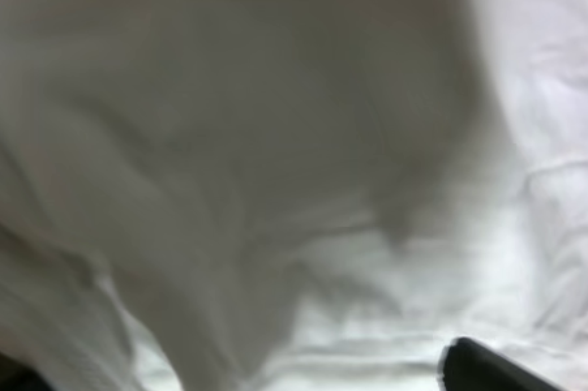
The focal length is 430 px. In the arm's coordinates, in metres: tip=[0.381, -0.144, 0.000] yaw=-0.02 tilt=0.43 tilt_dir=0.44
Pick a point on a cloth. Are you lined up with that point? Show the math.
Cloth: pixel (279, 172)
Where the gripper would land: (247, 334)
Error right in the image ≈ 0.008 m
Error up in the image ≈ 0.040 m
Image right, in the arm's axes = (cos(yaw), sin(yaw)) = (cos(-0.02), sin(-0.02)) = (1.000, -0.020)
Image up, in the arm's axes = (-sin(yaw), cos(yaw)) = (0.020, 1.000)
Move = error right · image right + error up · image up = 0.008 · (1.000, -0.020) + 0.040 · (0.020, 1.000) = (0.009, 0.040) m
New position = tip + move = (0.381, -0.144) + (0.009, 0.040) = (0.390, -0.104) m
Length of the move = √(0.009² + 0.040²) = 0.041 m
Lined up (within 0.02 m)? 0.041 ≥ 0.02, so no
